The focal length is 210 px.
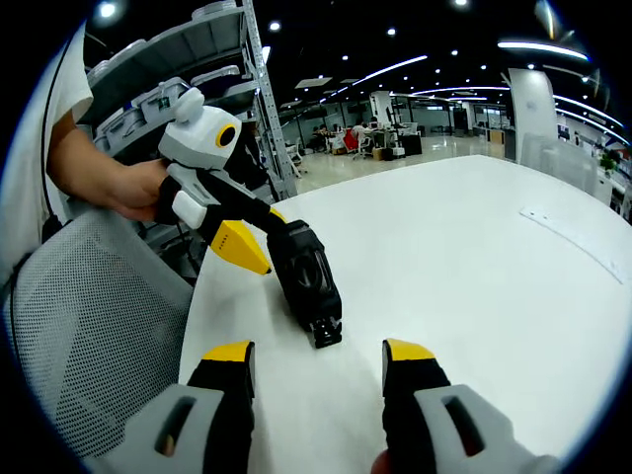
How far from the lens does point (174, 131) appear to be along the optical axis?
0.143m

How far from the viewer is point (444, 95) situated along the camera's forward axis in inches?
174.76

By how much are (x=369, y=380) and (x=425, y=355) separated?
0.073 m

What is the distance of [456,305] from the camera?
0.167 metres

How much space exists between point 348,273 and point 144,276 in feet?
0.895

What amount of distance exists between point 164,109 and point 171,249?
101.0cm

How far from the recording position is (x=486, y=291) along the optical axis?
16.6cm

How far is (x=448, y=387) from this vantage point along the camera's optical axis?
5.2cm

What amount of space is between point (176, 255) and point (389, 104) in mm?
6294

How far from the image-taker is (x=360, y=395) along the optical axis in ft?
0.404

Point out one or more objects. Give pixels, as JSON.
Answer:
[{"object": "grey mesh chair", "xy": [89, 327]}]

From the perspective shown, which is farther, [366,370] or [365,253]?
[365,253]

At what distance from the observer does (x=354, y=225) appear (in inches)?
13.90

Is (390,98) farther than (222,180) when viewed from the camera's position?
Yes

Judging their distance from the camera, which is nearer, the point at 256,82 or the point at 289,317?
the point at 289,317

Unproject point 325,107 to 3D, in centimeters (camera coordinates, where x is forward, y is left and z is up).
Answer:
(537.2, -16.7, 417.5)

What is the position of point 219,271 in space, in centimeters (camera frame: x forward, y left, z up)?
(31.6, 16.6, -4.4)

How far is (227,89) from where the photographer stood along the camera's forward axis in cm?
68.1
